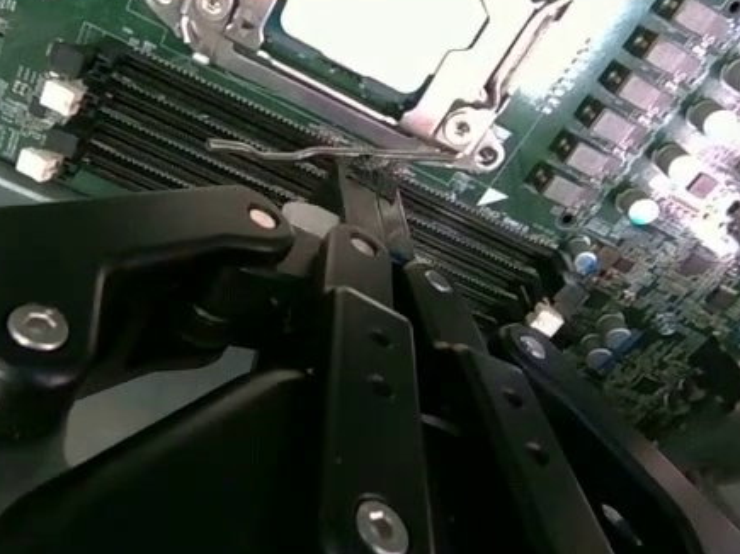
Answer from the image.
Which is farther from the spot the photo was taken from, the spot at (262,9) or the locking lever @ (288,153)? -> The locking lever @ (288,153), it's more distant.
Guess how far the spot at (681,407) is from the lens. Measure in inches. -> Somewhere near 9.3 inches.
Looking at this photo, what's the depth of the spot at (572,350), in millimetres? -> That's 225 millimetres.
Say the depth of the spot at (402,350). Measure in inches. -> Approximately 3.7 inches.
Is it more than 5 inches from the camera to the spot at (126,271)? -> no
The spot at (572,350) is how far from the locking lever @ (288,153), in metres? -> Just about 0.113 metres.
